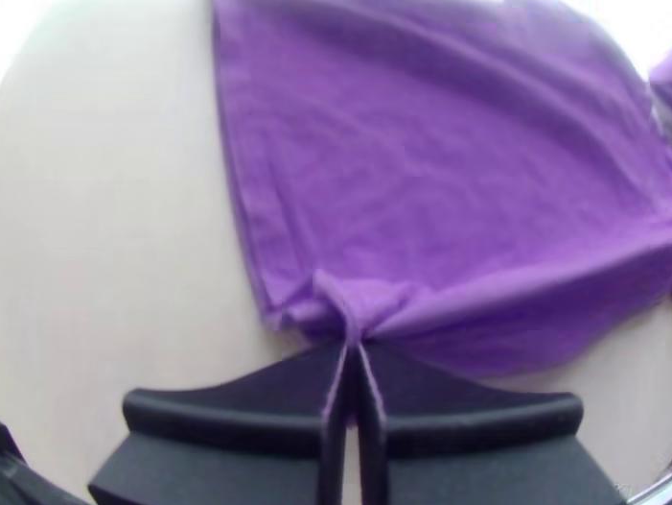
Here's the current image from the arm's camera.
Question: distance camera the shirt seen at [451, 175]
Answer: 8.4 inches.

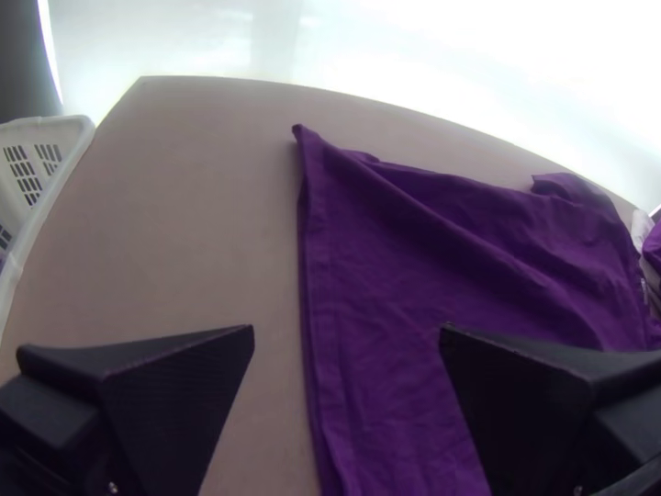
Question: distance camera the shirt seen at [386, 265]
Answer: 11.5 inches.

